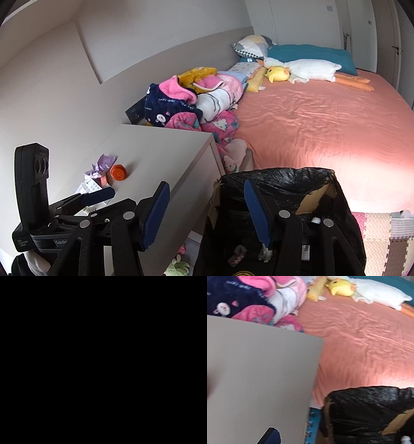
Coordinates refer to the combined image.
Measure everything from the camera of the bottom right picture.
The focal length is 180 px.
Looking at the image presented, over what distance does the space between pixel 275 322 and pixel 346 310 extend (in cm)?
61.8

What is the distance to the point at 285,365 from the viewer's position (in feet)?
0.971

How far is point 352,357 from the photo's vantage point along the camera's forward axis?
0.811 m

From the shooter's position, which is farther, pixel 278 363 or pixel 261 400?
pixel 278 363

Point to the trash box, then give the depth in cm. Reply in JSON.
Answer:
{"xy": [408, 409], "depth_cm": 45.7}

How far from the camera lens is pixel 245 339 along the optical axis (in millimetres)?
330

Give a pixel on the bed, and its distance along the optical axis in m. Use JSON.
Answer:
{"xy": [393, 351], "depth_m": 0.916}

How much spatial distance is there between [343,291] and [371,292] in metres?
0.246

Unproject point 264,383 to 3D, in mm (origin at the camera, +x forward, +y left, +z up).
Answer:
(262, 69, -33)

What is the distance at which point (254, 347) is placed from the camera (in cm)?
31.8

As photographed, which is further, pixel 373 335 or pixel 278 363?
pixel 373 335

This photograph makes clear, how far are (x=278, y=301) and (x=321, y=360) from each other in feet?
1.010

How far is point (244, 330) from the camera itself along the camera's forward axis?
1.149 feet

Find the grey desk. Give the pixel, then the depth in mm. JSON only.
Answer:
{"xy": [239, 374], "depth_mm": 267}

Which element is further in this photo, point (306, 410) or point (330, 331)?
point (330, 331)

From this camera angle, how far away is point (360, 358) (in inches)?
32.16

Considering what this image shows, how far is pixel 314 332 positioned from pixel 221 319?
554 millimetres

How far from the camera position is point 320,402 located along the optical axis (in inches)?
33.25

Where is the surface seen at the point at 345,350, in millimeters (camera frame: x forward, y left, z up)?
(836, -165, 48)

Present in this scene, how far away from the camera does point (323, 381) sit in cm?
80.2
